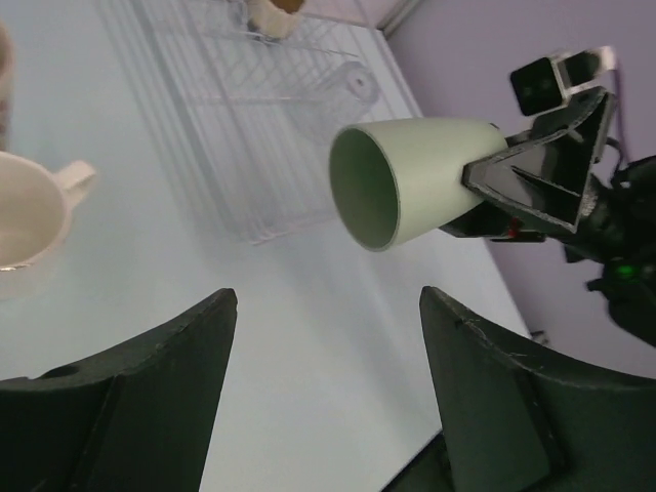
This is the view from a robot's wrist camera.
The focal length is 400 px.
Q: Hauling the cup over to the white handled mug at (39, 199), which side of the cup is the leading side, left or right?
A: Left.
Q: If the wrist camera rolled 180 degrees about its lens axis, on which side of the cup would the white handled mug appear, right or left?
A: Right.
